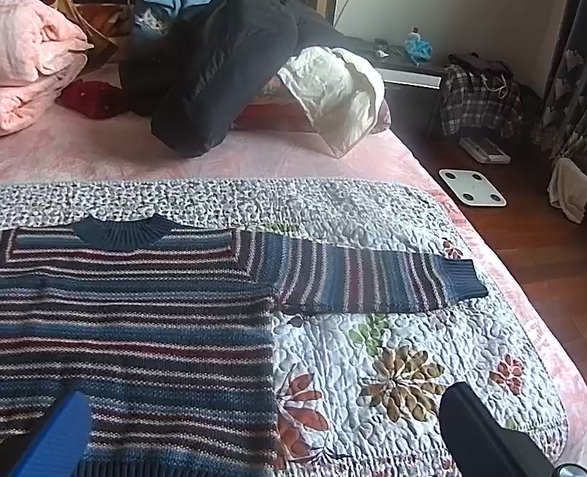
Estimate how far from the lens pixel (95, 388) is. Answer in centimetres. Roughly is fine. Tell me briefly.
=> Pixel (95, 388) lies at roughly 49 centimetres from the camera.
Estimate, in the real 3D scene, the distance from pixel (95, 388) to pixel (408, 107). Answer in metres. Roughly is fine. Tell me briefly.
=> The vector from pixel (95, 388) to pixel (408, 107) has a length of 2.20 metres.
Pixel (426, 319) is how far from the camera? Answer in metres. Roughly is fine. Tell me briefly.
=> The z-distance from the camera to pixel (426, 319) is 0.69 metres.
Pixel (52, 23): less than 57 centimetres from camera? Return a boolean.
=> false
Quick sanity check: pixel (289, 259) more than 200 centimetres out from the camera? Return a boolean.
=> false
